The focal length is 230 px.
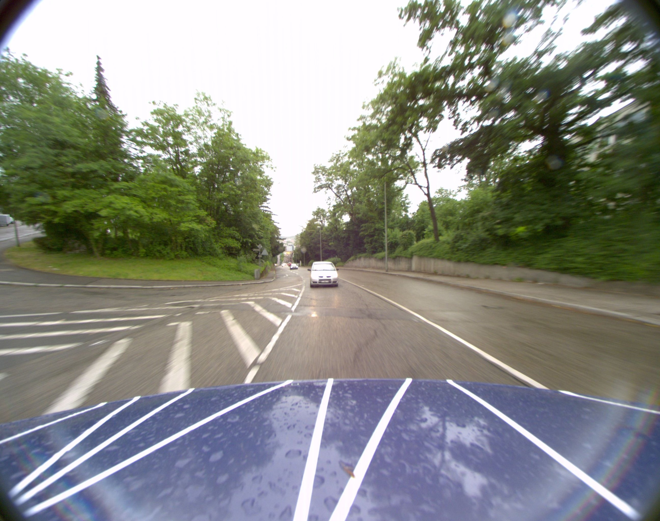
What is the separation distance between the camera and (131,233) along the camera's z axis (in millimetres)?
16752

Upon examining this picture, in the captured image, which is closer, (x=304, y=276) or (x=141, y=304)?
(x=141, y=304)

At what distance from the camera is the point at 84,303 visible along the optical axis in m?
9.04

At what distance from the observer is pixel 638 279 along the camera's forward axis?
693 cm

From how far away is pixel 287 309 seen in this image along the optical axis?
7.77m

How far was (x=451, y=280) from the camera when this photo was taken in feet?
44.7

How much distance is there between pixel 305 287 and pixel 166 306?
747cm

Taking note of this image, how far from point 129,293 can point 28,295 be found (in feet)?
11.0

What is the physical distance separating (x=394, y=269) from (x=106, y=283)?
2270 centimetres

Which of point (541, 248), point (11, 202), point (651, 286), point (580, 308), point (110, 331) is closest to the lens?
point (110, 331)

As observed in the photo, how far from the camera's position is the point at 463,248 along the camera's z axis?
14.3 metres

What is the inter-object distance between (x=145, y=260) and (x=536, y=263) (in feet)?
81.2

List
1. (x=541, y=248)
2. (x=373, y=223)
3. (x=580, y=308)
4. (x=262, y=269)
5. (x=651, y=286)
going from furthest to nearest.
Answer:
(x=373, y=223), (x=262, y=269), (x=541, y=248), (x=651, y=286), (x=580, y=308)

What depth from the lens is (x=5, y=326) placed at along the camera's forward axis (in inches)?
238

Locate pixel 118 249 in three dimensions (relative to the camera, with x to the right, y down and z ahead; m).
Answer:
(-16.38, -1.06, 17.83)

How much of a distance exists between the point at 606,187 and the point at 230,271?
23.5 metres

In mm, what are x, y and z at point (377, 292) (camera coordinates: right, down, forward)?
(2187, 1416, 11017)

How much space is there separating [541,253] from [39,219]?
28842mm

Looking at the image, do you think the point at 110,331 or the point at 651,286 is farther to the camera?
the point at 651,286

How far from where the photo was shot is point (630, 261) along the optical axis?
719 centimetres

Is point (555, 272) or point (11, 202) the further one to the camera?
point (11, 202)

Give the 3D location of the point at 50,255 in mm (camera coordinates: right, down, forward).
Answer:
(-20363, -564, 16792)

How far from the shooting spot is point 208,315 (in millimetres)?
7365
